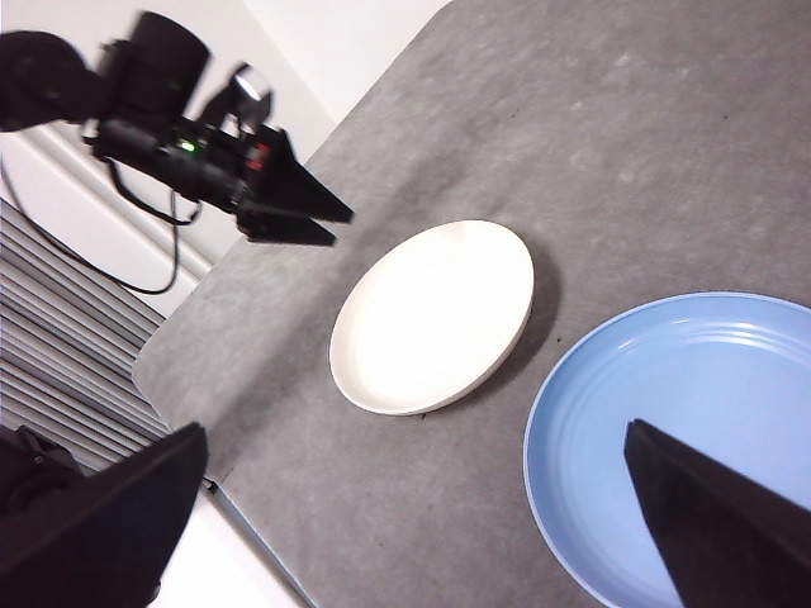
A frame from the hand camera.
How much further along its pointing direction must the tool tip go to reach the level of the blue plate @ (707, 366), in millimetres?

Estimated 214 millimetres.

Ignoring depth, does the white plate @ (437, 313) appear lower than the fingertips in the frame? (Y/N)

N.

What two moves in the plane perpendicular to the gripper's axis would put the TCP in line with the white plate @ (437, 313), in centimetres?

Shift 1.9 centimetres to the right and 12.0 centimetres down.

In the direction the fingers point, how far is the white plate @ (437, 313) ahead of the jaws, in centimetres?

36.4 centimetres from the fingertips.

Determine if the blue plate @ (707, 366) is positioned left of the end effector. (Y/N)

N.

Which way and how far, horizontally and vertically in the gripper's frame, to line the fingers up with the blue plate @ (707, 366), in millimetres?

To line the gripper up with the blue plate @ (707, 366) in its own frame, it should move 181 millimetres to the right and 94 millimetres down.

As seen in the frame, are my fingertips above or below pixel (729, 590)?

In the frame, the fingertips are above pixel (729, 590).

